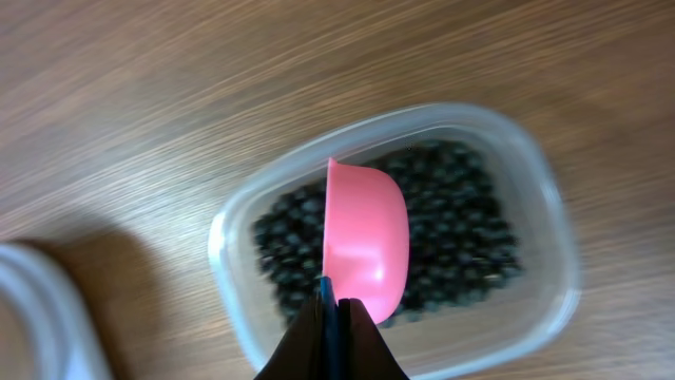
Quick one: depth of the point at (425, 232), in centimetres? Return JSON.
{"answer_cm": 19}
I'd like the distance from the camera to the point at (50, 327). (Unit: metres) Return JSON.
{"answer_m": 0.25}
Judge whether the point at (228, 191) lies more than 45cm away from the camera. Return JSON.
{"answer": false}
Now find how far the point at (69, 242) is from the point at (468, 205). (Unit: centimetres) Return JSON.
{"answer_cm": 31}
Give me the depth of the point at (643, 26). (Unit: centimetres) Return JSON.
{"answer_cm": 19}
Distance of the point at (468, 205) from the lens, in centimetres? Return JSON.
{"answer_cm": 18}
